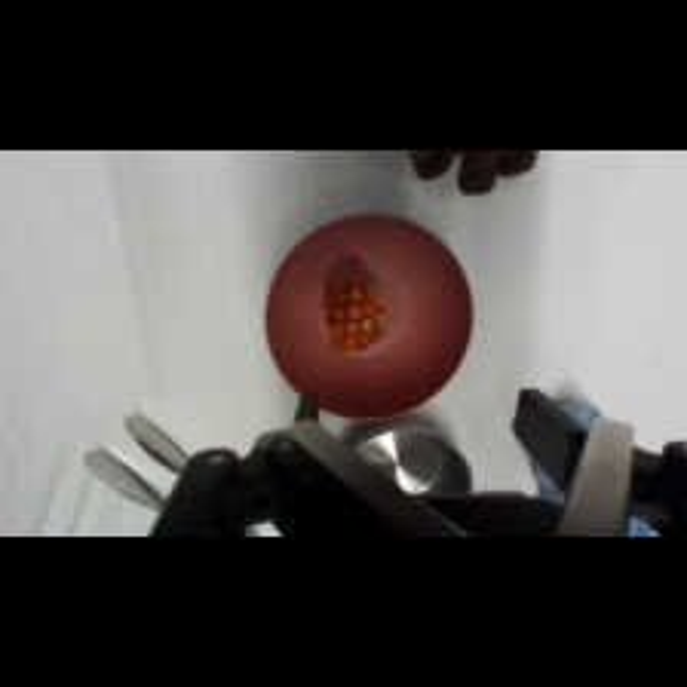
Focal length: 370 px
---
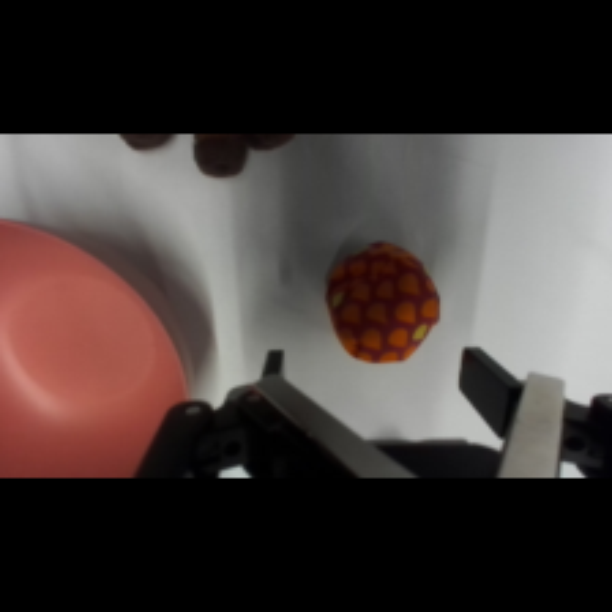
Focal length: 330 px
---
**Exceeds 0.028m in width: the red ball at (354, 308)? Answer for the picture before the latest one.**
yes

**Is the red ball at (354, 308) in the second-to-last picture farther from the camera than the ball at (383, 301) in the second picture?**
yes

